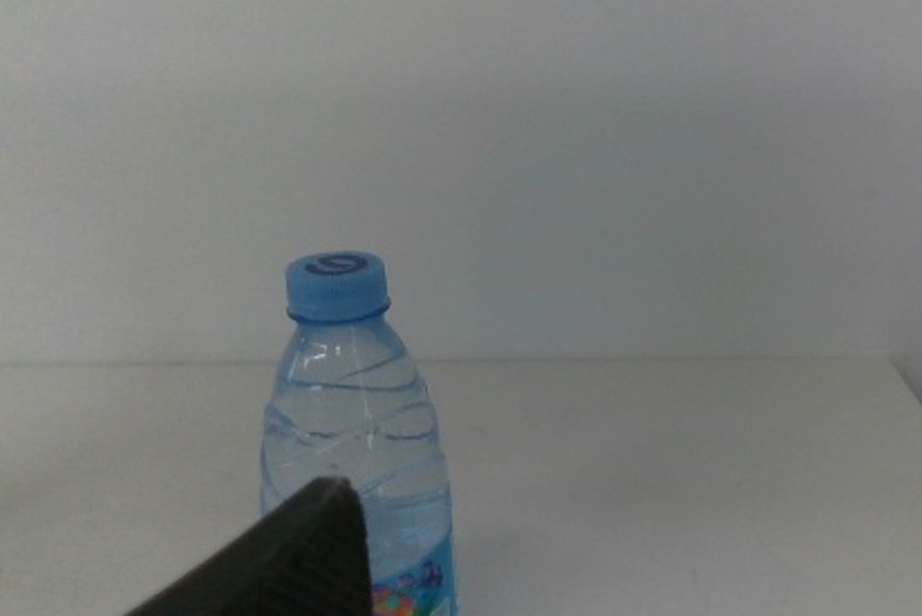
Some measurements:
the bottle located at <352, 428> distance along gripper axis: 187 mm
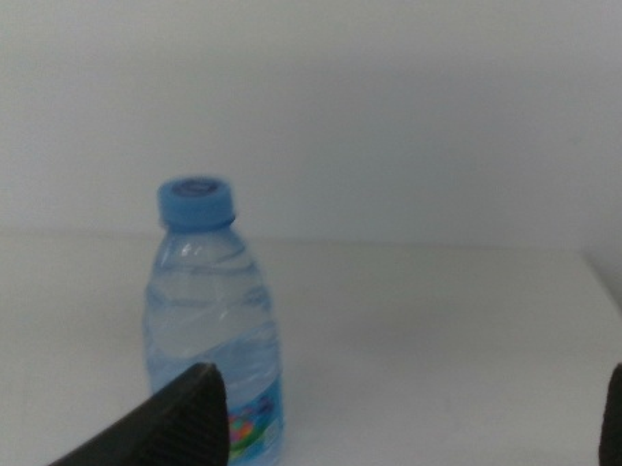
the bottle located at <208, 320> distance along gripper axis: 143 mm
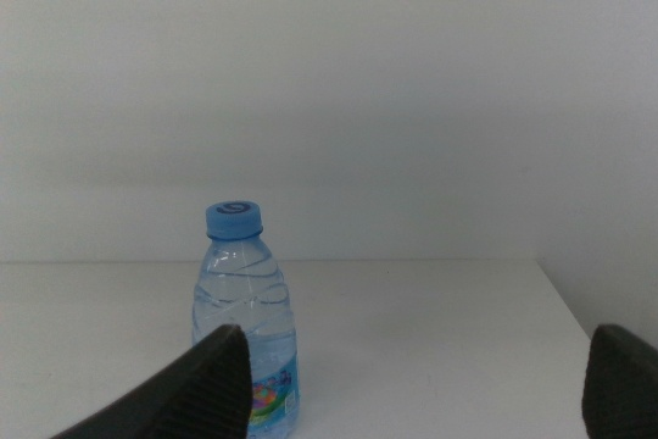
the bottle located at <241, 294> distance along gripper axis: 187 mm
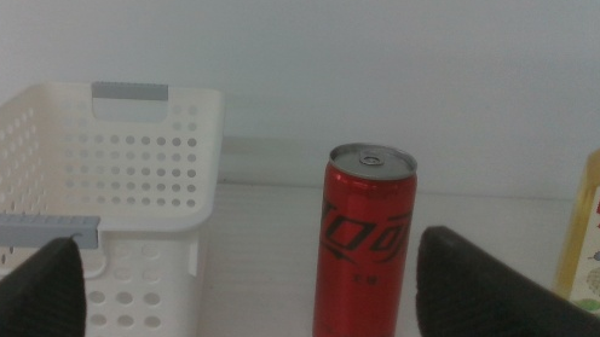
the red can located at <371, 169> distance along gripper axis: 185 mm
